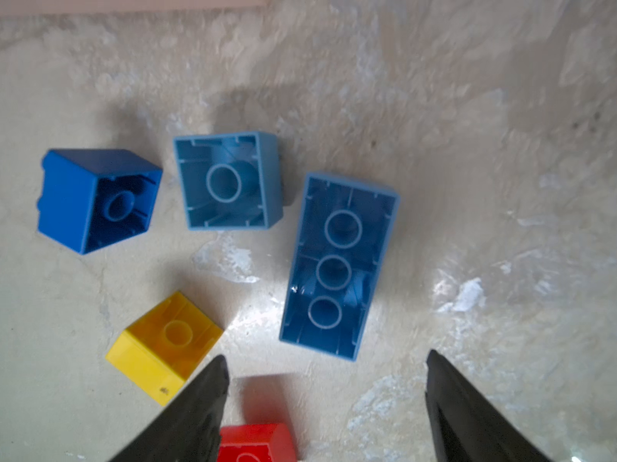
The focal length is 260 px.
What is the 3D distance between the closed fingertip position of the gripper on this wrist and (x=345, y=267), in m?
0.038

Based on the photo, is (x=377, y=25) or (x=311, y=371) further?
(x=311, y=371)

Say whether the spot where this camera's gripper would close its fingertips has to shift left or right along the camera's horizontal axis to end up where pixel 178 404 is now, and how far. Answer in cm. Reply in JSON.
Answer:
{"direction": "left", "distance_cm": 4.3}

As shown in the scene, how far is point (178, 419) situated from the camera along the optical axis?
0.070 meters

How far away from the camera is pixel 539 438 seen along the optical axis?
0.122 m

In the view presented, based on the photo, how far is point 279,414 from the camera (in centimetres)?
14.9

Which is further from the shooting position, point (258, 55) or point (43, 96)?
point (43, 96)

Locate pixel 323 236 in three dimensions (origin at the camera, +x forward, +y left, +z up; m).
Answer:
(0.103, -0.006, -0.002)

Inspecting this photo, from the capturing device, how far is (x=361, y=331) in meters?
0.099

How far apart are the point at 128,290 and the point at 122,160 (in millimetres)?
70

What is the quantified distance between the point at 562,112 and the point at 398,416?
14.7cm

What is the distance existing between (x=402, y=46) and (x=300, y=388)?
15.5 cm

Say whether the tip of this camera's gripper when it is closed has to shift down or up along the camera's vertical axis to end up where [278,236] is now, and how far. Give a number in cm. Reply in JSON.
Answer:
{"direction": "up", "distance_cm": 4.7}

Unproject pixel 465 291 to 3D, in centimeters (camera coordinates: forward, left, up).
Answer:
(11.1, -7.0, -2.5)

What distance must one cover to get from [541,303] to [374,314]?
0.237ft

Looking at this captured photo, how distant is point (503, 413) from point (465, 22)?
0.162 meters

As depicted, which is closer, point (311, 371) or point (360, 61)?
point (360, 61)

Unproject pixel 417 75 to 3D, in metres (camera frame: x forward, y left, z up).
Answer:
(0.094, -0.041, 0.054)

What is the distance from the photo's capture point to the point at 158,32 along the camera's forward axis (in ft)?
0.359

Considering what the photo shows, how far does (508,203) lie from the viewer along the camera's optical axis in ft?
0.323

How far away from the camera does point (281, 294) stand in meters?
0.129

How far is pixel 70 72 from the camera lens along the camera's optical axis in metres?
0.122

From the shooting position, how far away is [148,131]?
0.121m

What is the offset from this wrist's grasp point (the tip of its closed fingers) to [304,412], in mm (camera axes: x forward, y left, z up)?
(50, 10, -44)

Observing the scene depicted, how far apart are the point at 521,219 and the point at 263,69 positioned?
0.388ft
